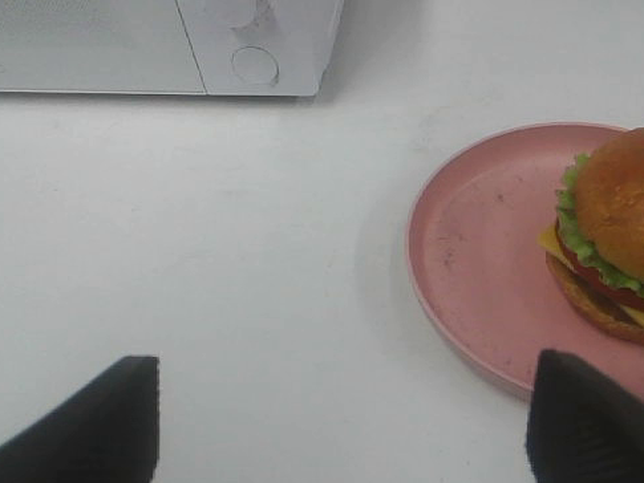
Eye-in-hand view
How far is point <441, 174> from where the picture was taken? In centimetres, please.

44.0 centimetres.

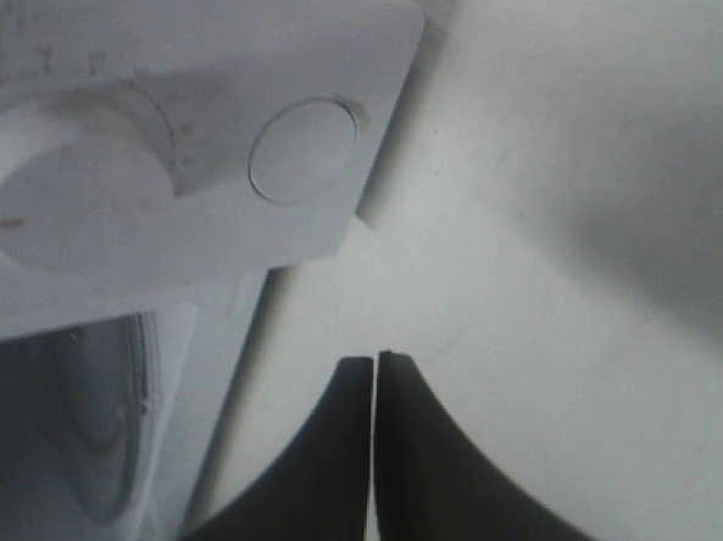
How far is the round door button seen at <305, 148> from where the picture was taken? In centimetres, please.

17.2 centimetres.

